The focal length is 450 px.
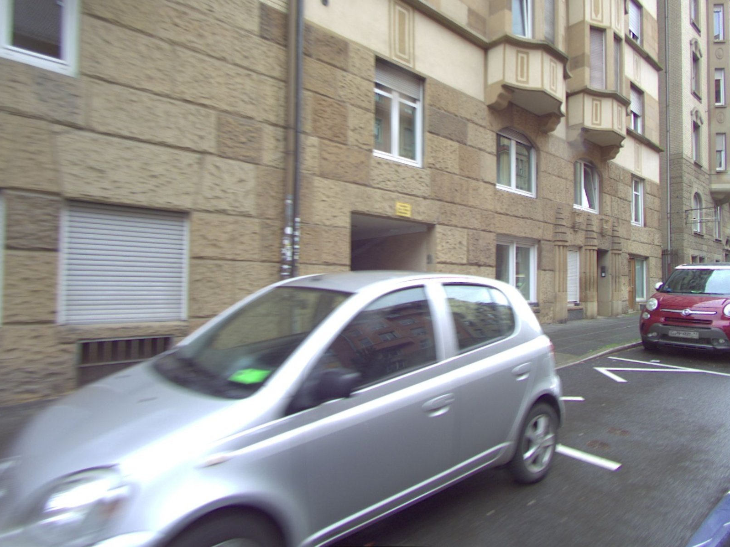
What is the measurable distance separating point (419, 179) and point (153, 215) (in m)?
4.86

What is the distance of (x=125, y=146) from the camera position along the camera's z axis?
5567mm

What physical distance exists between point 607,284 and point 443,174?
8.58 metres

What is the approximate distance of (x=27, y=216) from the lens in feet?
16.5

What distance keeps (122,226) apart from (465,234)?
6543mm

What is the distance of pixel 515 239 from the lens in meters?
11.2

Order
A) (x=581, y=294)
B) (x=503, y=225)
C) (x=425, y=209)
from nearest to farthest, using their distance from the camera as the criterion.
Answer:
1. (x=425, y=209)
2. (x=503, y=225)
3. (x=581, y=294)

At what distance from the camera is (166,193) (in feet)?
19.2

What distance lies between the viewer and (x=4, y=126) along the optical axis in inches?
192

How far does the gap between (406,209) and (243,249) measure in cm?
335

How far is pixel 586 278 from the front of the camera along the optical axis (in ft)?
44.3

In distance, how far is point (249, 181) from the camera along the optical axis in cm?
661

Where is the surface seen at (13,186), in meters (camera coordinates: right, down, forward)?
(-3.73, -0.89, 4.92)

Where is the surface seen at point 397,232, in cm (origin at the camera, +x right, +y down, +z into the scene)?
(73, -90, 1017)

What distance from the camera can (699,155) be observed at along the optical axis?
2146 centimetres

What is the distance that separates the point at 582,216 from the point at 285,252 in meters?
9.75

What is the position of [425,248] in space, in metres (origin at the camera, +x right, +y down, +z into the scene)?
(1.28, -0.51, 9.44)

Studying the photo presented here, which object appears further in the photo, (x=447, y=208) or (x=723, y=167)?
(x=723, y=167)

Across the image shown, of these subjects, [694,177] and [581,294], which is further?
[694,177]

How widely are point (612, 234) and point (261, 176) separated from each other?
12.3 m

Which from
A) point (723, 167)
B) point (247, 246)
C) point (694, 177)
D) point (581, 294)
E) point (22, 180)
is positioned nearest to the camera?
point (22, 180)

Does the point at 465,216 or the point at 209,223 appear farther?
the point at 465,216

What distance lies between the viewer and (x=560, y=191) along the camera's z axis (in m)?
12.3
